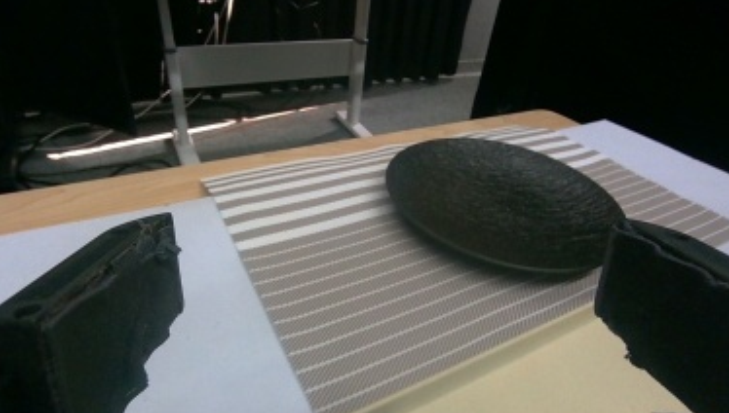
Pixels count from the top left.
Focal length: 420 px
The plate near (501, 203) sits 39.4 centimetres from the camera.
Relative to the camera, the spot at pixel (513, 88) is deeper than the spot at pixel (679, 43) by 44.6 centimetres.
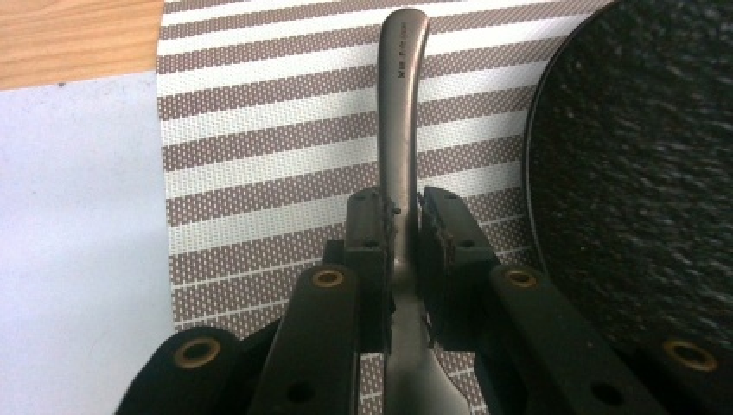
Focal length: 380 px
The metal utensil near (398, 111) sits 10.9 centimetres from the camera.
